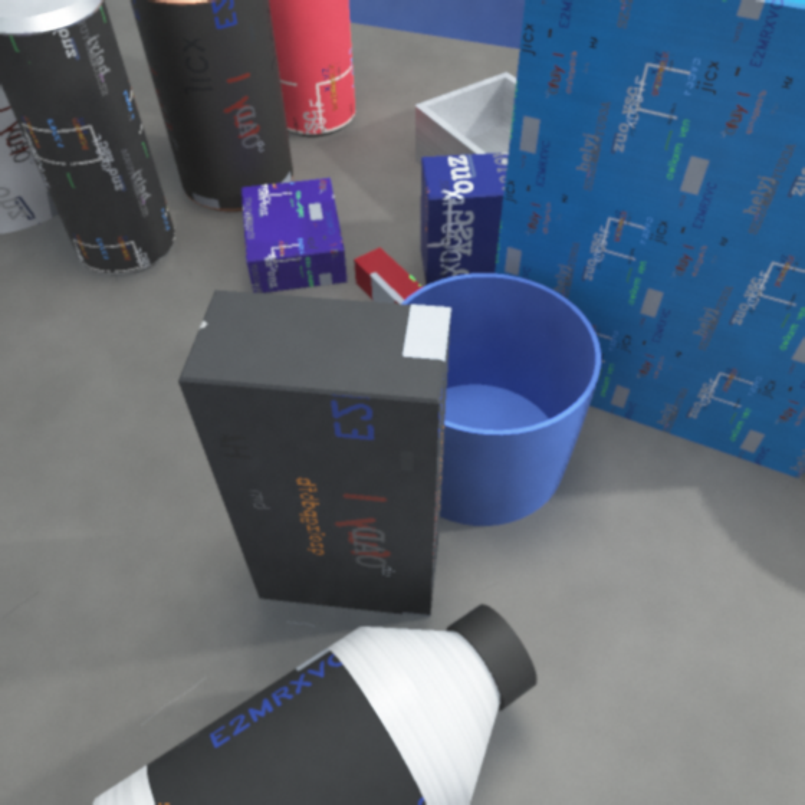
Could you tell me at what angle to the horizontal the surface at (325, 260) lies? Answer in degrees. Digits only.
90
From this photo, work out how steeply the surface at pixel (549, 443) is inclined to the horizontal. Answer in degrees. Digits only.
89
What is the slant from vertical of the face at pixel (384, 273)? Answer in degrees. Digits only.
90
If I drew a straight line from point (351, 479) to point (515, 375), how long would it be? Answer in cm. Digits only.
14.5
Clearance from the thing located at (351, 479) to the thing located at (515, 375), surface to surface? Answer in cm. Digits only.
0.7
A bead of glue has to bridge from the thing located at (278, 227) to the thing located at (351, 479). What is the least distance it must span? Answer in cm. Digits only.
13.7
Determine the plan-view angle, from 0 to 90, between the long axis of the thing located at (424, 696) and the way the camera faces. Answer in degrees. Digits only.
57
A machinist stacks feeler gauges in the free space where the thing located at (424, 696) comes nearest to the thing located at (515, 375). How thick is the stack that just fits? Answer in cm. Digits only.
4.7
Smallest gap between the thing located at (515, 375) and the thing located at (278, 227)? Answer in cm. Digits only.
8.5
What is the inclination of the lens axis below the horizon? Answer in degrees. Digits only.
51
